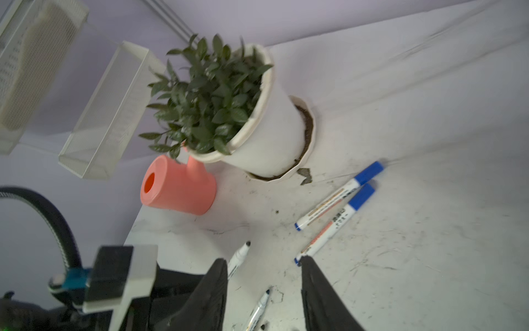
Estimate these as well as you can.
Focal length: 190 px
Input: If this image were projected onto a thin translucent screen, which side of the white pen located at x=375, y=168 would the pink watering can located at x=179, y=186 seem to be on, left or right, to someone standing beside the projector?
Output: Left.
Input: Turn this picture upside down. Is the white pen located at x=375, y=168 then on the left or right of the pink watering can located at x=179, y=186?
Output: Left.
